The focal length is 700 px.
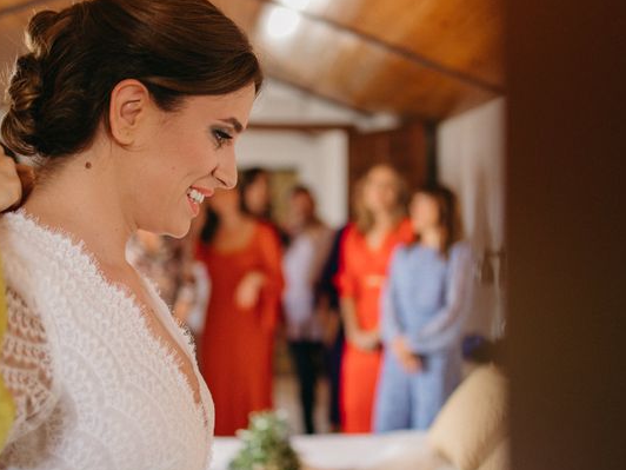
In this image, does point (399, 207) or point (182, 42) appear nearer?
point (182, 42)

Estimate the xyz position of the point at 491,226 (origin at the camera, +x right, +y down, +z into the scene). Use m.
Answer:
(0.19, -0.01, 0.75)

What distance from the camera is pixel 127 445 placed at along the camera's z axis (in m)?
0.69

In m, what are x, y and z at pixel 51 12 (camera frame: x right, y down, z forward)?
(-0.30, -0.25, 0.80)

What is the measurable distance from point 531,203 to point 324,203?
6930mm

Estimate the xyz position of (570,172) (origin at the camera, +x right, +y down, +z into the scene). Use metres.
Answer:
(0.19, -0.04, 0.50)

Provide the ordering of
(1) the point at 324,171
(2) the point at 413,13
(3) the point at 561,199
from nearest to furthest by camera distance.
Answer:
1. (3) the point at 561,199
2. (2) the point at 413,13
3. (1) the point at 324,171

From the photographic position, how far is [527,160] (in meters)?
0.51

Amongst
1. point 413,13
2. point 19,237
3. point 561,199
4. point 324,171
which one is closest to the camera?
point 561,199

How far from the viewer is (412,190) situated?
4.66m

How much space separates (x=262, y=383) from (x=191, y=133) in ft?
8.65

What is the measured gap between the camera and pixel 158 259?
10.1 ft

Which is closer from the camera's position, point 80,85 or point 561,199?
point 561,199

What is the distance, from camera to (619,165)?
0.50m

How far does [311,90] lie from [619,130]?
595 cm

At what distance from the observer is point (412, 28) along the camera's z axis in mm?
3336

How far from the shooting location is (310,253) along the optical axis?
415 cm

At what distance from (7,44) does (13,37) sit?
0.09 meters

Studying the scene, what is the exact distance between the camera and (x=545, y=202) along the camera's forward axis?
507mm

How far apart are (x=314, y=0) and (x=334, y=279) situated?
57.7 inches

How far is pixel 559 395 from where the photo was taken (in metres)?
0.51

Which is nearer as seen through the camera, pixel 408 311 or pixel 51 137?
pixel 51 137

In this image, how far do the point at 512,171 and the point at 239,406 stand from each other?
9.60ft
